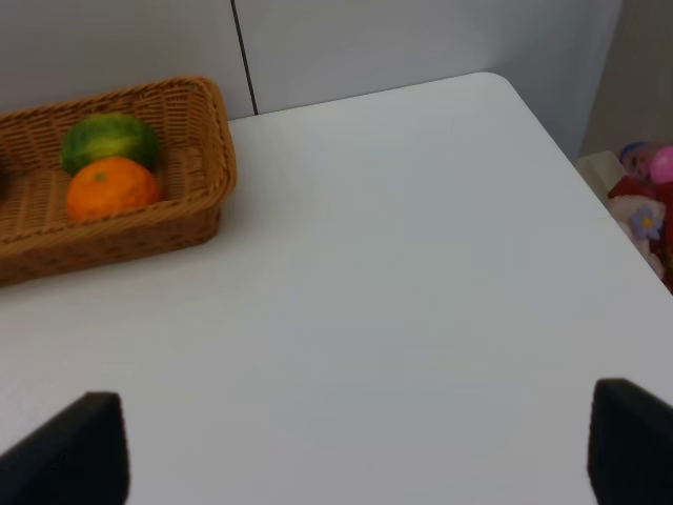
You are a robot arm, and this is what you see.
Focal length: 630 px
farther-by pixel (238,98) vs pixel (228,253) (inches) = 4.9
farther-by pixel (179,55) vs pixel (433,282) (inches) = 4.8
farther-by pixel (564,227) vs pixel (641,480) (inches) = 16.3
est. distance pixel (238,98) to pixel (433,282) (inches) = 12.0
pixel (634,53) distance to camera (inches) = 27.9
